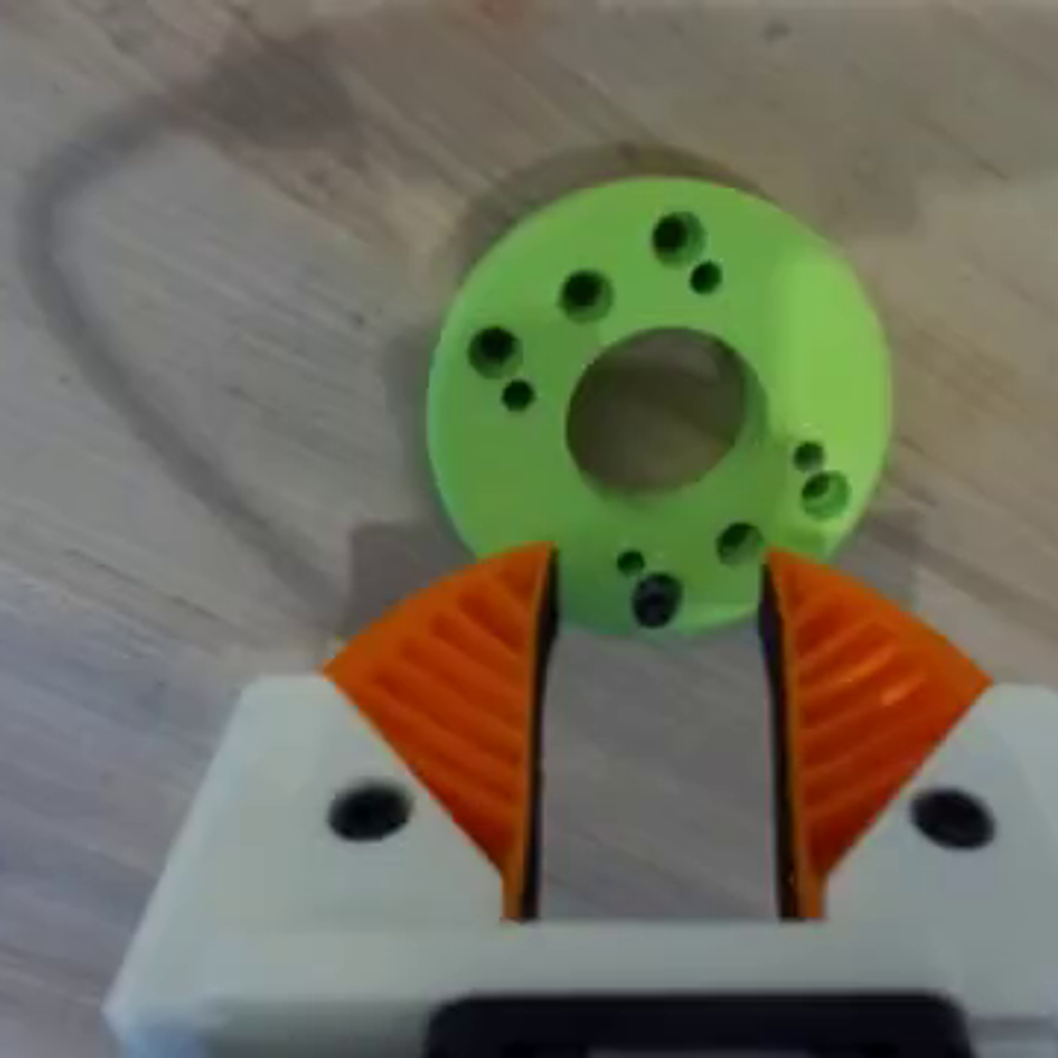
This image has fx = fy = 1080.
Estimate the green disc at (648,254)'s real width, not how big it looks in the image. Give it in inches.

3.4 in or so.

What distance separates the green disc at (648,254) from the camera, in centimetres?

I'd estimate 18.9 cm.

